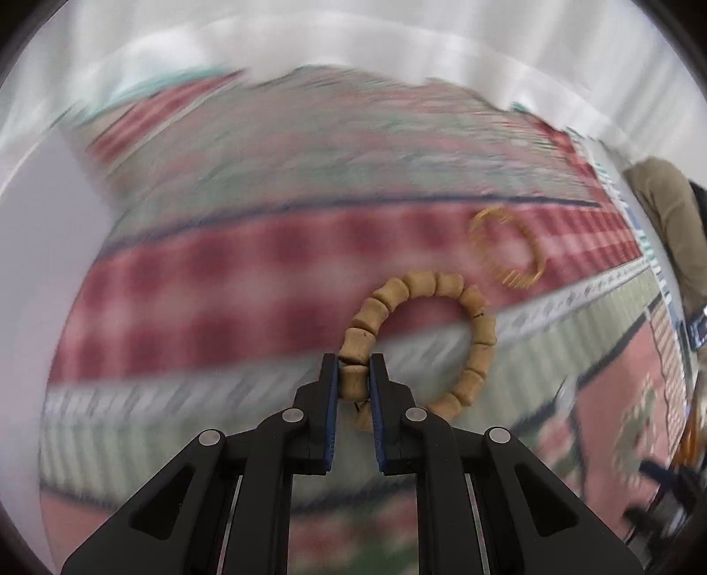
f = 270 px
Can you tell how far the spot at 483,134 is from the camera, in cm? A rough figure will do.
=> Around 25 centimetres.
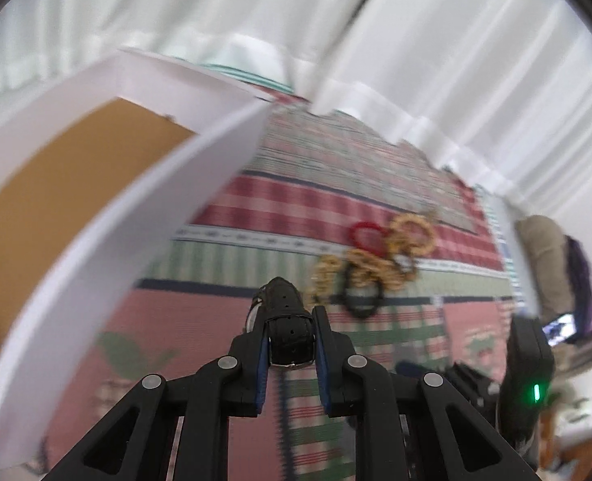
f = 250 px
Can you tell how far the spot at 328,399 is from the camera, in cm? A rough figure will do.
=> Around 6 centimetres.
